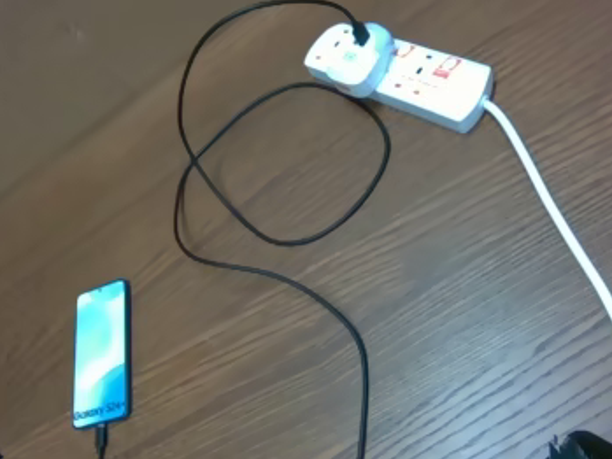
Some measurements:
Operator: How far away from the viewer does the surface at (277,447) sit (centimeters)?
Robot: 49.9cm
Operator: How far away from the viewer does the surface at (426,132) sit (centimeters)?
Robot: 56.6cm
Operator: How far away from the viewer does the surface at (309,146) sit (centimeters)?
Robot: 62.0cm
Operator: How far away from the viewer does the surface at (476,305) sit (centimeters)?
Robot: 48.0cm
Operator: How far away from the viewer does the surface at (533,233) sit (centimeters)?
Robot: 48.6cm
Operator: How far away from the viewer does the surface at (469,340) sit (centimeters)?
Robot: 47.1cm
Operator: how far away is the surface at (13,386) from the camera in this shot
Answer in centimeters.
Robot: 66.1cm
